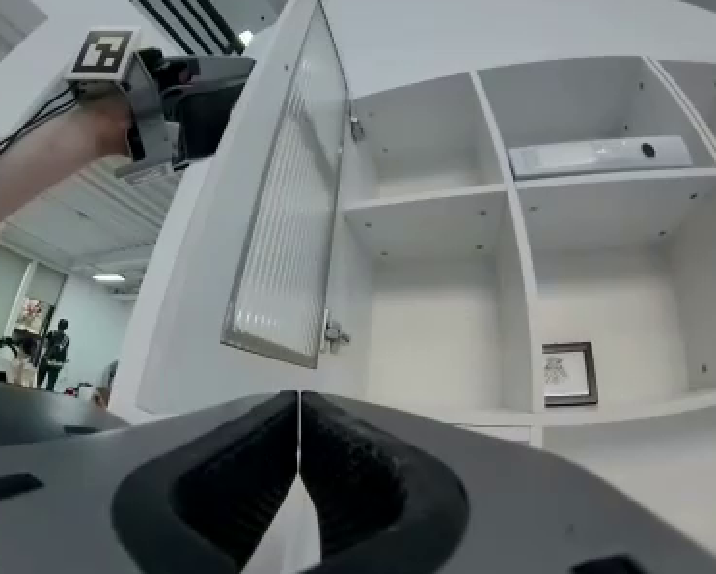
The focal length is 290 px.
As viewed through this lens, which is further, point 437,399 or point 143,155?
point 437,399

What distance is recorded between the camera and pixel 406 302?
632 millimetres

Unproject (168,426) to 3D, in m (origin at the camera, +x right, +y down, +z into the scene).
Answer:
(-0.054, 0.043, 0.072)

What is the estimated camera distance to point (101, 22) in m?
0.67

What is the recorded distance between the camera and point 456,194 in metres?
0.42

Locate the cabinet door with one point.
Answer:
[280,207]

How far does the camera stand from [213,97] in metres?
0.23

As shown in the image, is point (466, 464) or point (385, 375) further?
point (385, 375)

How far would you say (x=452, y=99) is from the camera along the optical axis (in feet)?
1.85

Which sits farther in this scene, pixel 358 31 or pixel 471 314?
pixel 358 31

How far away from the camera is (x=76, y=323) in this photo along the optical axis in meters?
4.24

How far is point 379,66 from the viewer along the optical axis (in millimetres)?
979

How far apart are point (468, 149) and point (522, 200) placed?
1.174 feet

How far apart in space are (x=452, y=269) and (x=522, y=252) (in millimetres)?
259

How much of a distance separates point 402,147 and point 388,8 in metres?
1.23

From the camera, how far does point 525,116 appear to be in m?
0.58

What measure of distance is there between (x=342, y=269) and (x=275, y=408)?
0.39 m

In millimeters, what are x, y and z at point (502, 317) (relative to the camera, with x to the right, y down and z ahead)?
(265, 60, 524)
